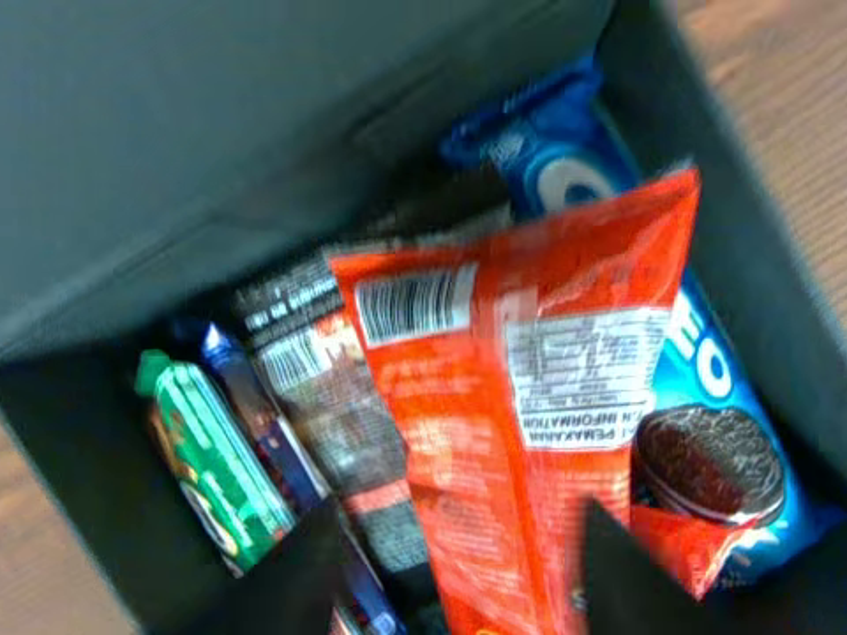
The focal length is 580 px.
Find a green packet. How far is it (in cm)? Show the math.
Position in the image: (230, 491)
Opposite edges: (175, 473), (240, 434)
Span in the image = √((240 − 175)² + (473 − 434)²) = 76 px
Real span ≈ 2.3 cm
Distance from the camera = focal length × real span / span in the image = 580 × 2.3 / 76 = 17.6 cm
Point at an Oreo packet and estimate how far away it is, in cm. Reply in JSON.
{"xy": [544, 133], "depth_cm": 17.2}
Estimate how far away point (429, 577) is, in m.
0.215
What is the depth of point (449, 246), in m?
0.174
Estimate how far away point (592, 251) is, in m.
0.143
